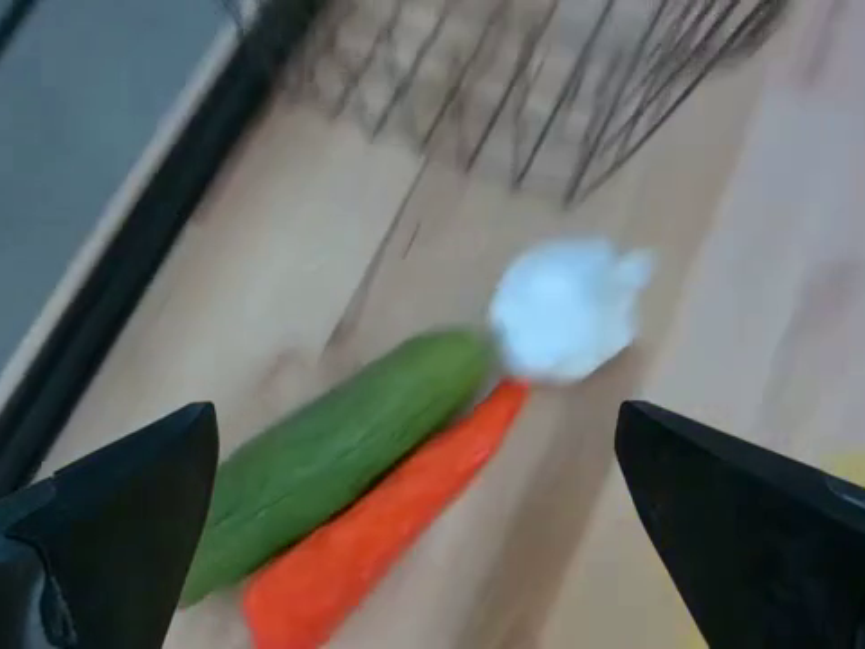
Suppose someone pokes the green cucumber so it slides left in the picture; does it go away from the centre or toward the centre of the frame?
Away from the centre.
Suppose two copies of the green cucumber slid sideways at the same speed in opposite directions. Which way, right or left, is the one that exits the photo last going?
Right.
